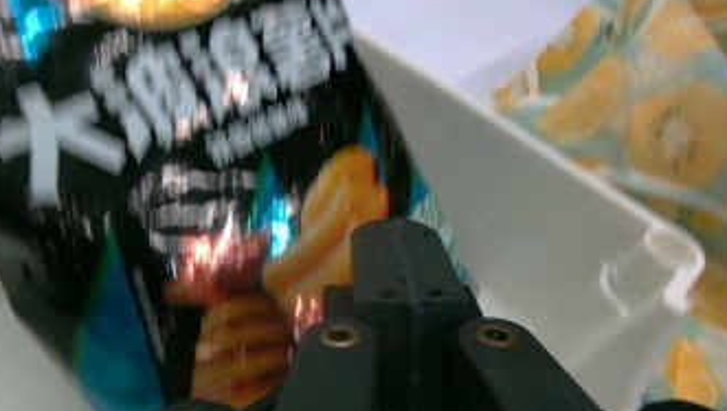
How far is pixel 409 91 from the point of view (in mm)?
222

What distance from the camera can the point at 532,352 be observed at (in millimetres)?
68

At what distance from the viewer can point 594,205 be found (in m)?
0.176

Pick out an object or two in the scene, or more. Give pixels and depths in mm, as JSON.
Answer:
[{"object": "white tray", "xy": [539, 218], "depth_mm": 195}, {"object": "dark chip bag", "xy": [154, 152], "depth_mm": 124}]

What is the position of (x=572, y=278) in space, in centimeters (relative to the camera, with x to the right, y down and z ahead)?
(8.2, 2.9, 19.0)

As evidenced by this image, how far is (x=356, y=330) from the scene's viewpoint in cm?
7.3

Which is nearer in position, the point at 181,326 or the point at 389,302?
the point at 389,302

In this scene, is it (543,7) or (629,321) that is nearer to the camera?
(629,321)

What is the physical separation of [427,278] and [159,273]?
0.237 feet

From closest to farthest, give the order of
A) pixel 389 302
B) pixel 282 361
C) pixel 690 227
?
pixel 389 302 → pixel 282 361 → pixel 690 227

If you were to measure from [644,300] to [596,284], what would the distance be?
2.2cm

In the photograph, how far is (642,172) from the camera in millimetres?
240

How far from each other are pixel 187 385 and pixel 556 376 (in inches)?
3.43

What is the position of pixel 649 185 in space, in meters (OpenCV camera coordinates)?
(0.139, -0.009, 0.239)

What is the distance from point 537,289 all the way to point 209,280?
14.4 cm

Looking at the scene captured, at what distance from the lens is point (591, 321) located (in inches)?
7.07

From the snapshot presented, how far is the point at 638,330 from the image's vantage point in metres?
0.158

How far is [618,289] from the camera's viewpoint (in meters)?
0.168
